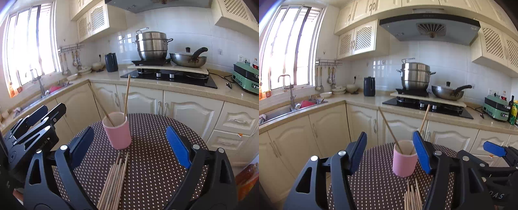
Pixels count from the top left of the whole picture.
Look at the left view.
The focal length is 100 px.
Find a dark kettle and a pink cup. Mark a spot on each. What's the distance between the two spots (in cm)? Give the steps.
Dark kettle: pixel (111, 62), depth ≈ 110.6 cm
Pink cup: pixel (117, 131), depth ≈ 28.5 cm
Gap in the image plane ≈ 55.7 cm
Depth gap = 110.6 - 28.5 = 82.1 cm
Distance = sqrt(gap in the image plane^2 + depth gap^2) = sqrt(55.7^2 + 82.1^2) = 99.2 cm
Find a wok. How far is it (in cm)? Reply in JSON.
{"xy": [188, 59], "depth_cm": 55.0}
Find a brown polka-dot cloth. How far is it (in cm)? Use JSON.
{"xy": [153, 145], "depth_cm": 32.2}
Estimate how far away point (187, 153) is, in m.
0.063
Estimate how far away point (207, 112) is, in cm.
48.0
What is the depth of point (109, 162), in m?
0.278
